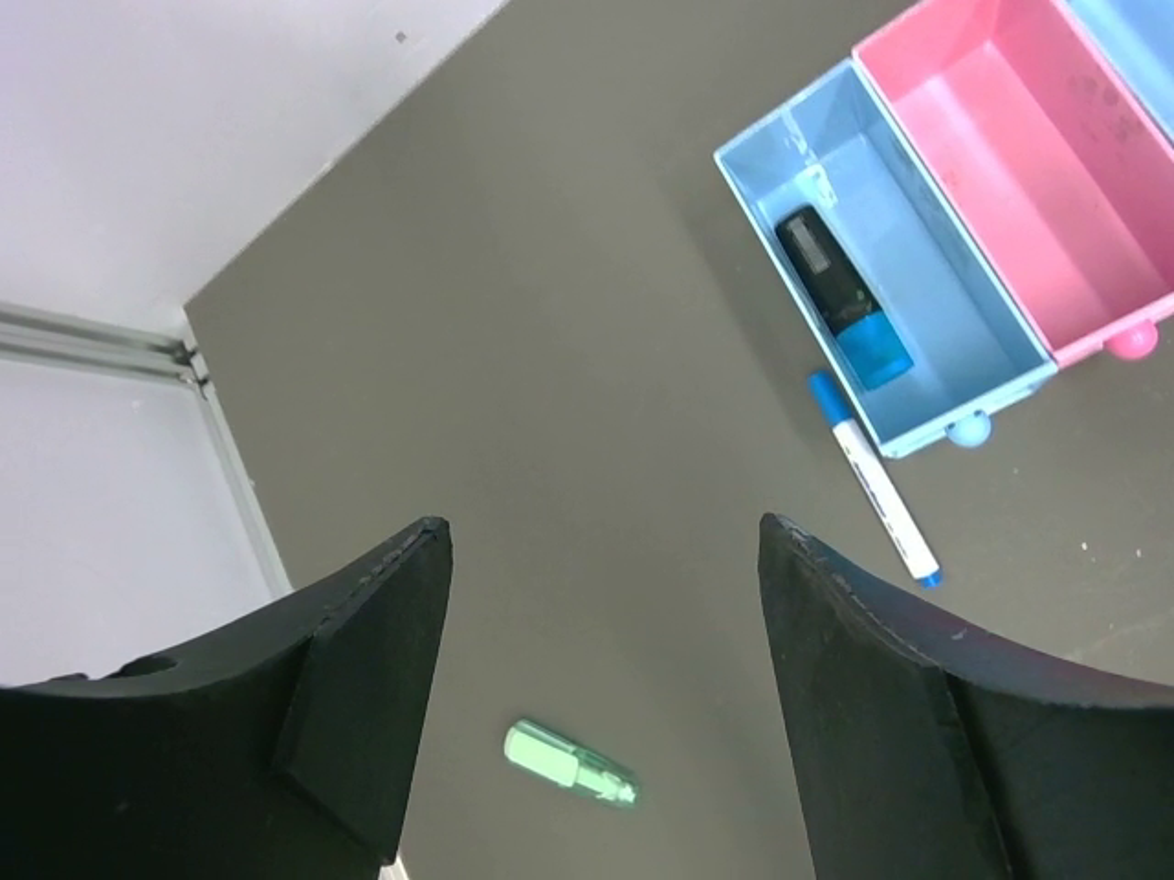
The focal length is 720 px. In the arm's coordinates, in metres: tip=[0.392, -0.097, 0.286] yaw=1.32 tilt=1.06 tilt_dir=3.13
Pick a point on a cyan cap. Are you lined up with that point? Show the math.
Cyan cap: at (874, 349)
Where the gripper would land if lowered straight down: (800, 538)
Offset right in the image ~ 0.044 m
Offset up in the image ~ 0.095 m
Image right, in the arm's axes = (cos(yaw), sin(yaw)) = (cos(1.32), sin(1.32)) = (0.248, 0.969)
Image up, in the arm's axes = (-sin(yaw), cos(yaw)) = (-0.969, 0.248)
Move = offset right * image right + offset up * image up = 0.044 * (0.248, 0.969) + 0.095 * (-0.969, 0.248) = (-0.081, 0.066) m
Goal = tip + move = (0.392, -0.097) + (-0.081, 0.066) = (0.311, -0.031) m
Distance to move = sqrt((-0.081)**2 + 0.066**2) = 0.104 m
Lined up (within 0.02 m)? 0.104 >= 0.02, so no
